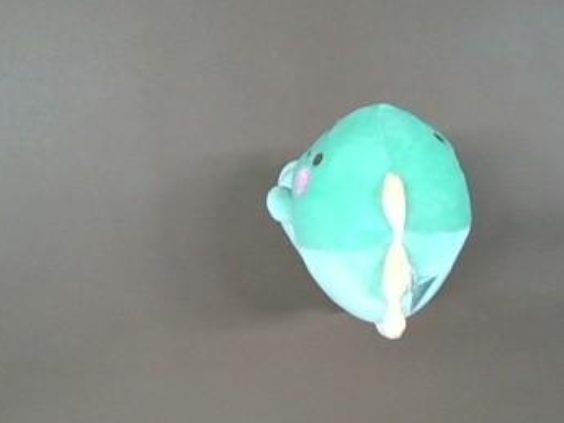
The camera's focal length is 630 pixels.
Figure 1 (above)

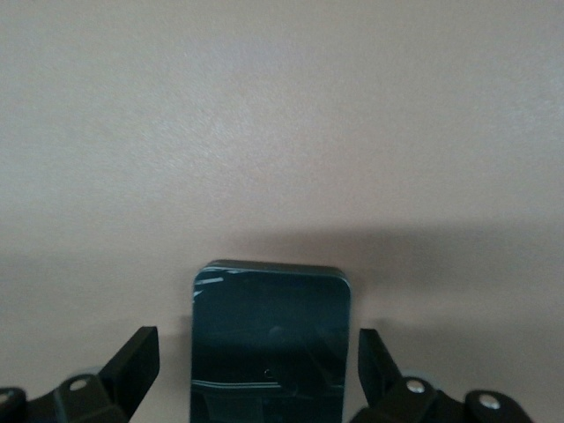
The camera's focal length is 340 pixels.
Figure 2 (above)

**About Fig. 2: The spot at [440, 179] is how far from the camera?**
It's roughly 162mm from the lens.

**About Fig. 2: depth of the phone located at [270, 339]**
It's 158mm away.

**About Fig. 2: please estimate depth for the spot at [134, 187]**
Roughly 172mm.

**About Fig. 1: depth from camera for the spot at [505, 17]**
Approximately 494mm.

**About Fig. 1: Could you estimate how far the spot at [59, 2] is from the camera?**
It's about 497mm away.

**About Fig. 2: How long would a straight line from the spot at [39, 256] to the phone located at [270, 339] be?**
It comes to 130mm.

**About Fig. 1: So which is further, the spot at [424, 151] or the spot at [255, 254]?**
The spot at [255, 254] is more distant.

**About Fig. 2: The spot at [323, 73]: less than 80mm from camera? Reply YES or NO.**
NO

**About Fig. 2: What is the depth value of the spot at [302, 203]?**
Somewhere near 167mm.

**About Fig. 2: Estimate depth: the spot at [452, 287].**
It's about 164mm away.

